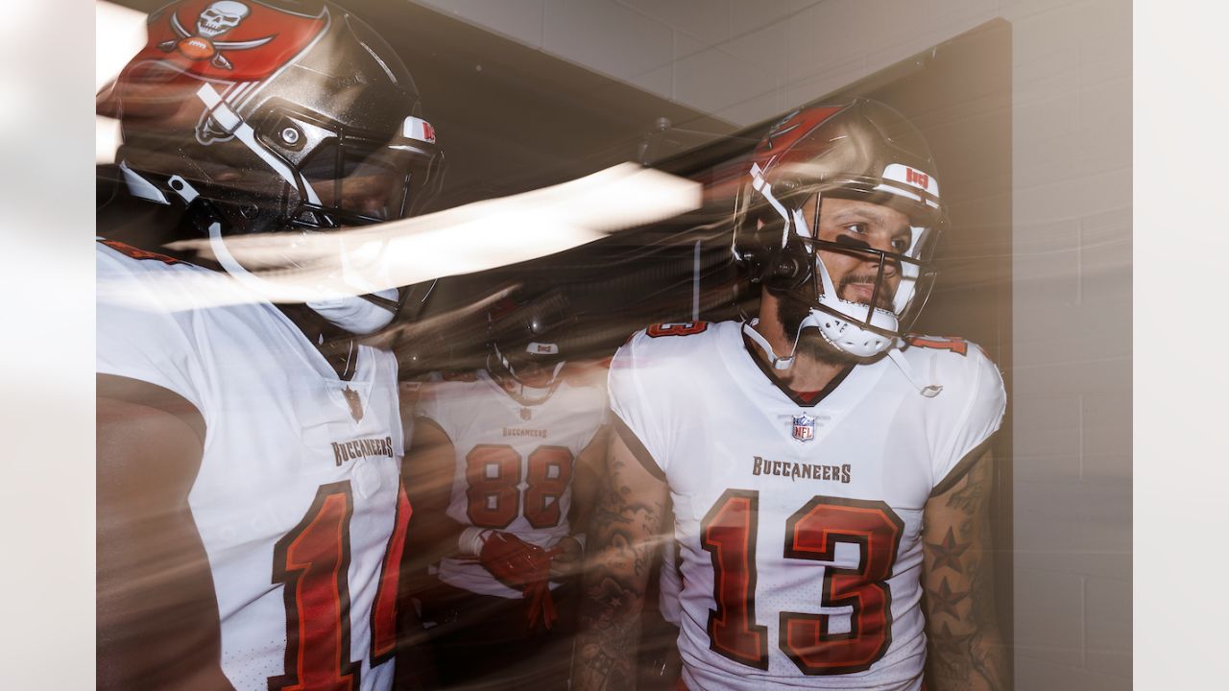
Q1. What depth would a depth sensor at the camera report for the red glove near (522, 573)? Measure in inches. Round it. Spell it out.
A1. fifty inches

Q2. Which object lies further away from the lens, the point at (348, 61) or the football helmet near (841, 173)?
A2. the football helmet near (841, 173)

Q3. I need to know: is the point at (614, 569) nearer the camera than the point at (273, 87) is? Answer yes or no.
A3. no

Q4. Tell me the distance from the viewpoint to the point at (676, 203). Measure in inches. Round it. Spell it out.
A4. forty-four inches

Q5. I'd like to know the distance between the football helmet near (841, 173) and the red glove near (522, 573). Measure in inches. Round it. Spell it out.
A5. thirty-one inches

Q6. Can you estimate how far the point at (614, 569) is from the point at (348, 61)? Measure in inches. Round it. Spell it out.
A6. twenty-nine inches

